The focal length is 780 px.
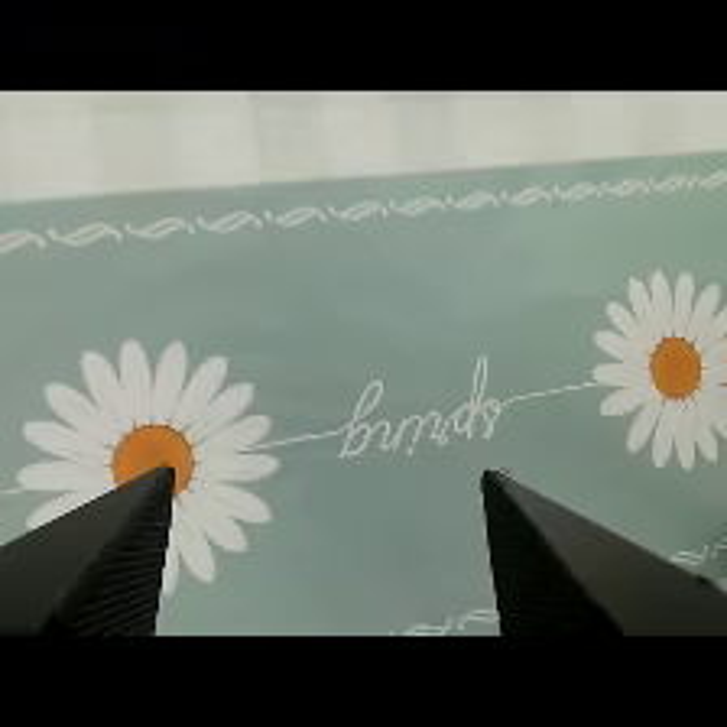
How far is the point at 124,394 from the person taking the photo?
0.363 metres

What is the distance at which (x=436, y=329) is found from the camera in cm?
41.9

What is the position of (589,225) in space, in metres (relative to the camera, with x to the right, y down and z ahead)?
(0.147, -0.089, 0.458)

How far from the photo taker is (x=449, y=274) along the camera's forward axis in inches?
16.71

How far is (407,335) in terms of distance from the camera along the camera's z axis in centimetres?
41.3

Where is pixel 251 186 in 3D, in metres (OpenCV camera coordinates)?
(-0.044, -0.095, 0.391)

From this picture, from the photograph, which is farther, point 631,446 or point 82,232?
point 631,446

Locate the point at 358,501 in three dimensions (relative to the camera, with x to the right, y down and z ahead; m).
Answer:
(0.010, 0.064, 0.397)

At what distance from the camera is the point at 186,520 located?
36.7 centimetres

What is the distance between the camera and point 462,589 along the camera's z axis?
413mm

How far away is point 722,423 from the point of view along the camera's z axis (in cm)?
47.9

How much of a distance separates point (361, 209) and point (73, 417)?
0.179 m

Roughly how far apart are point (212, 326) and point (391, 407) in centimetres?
10.1

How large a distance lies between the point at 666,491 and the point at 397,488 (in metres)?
0.174

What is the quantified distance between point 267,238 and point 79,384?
0.381 feet

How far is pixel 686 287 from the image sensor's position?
18.81 inches

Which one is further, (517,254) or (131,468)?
(517,254)

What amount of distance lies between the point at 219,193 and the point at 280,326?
0.238 ft

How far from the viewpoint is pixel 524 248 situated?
0.441 m

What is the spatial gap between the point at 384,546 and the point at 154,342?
155 mm

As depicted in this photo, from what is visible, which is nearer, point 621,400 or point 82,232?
point 82,232
